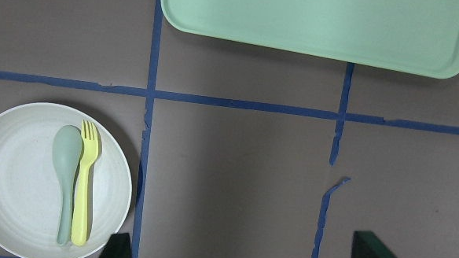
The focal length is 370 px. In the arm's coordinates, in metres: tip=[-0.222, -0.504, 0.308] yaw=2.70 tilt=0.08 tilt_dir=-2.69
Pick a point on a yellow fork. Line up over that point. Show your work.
Yellow fork: at (89, 134)
Where the gripper would land: (216, 149)
Gap right in the image ≈ -0.151 m
Gap up in the image ≈ 0.024 m
Image right, in the arm's axes = (cos(yaw), sin(yaw)) = (cos(2.70), sin(2.70)) = (-0.904, 0.427)
Image up, in the arm's axes = (-sin(yaw), cos(yaw)) = (-0.427, -0.904)
Move = gap right · image right + gap up · image up = -0.151 · (-0.904, 0.427) + 0.024 · (-0.427, -0.904) = (0.126, -0.086) m
Target = tip + move = (-0.222, -0.504) + (0.126, -0.086) = (-0.096, -0.590) m
Length of the move = √(0.126² + (-0.086)²) = 0.153 m
Lined up before moving (within 0.02 m)? 0.153 ≥ 0.02, so no
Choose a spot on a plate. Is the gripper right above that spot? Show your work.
Plate: at (12, 189)
Where the gripper would land: (216, 149)
Gap right in the image ≈ -0.258 m
Gap up in the image ≈ -0.046 m
Image right, in the arm's axes = (cos(yaw), sin(yaw)) = (cos(2.70), sin(2.70)) = (-0.904, 0.427)
Image up, in the arm's axes = (-sin(yaw), cos(yaw)) = (-0.427, -0.904)
Move = gap right · image right + gap up · image up = -0.258 · (-0.904, 0.427) + (-0.046) · (-0.427, -0.904) = (0.253, -0.069) m
Target = tip + move = (-0.222, -0.504) + (0.253, -0.069) = (0.031, -0.573) m
Length of the move = √(0.253² + (-0.069)²) = 0.262 m
Lined up (within 0.02 m)? 0.262 ≥ 0.02, so no
